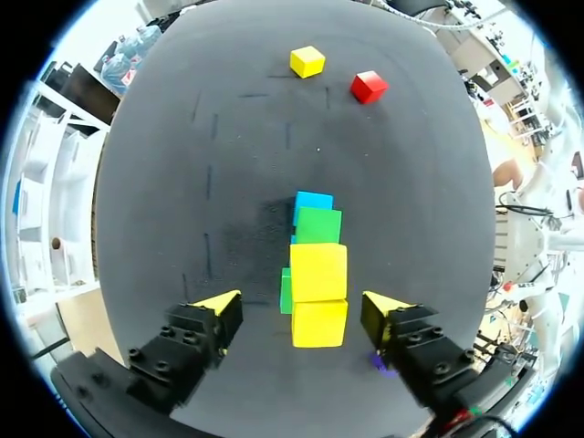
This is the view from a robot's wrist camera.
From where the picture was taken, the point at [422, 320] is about 6 cm away.
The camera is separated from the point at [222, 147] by 18 cm.
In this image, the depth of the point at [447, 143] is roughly 21 cm.
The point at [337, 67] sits 20 cm from the camera.
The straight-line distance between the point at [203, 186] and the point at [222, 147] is 5 cm.
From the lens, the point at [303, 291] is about 10 cm away.
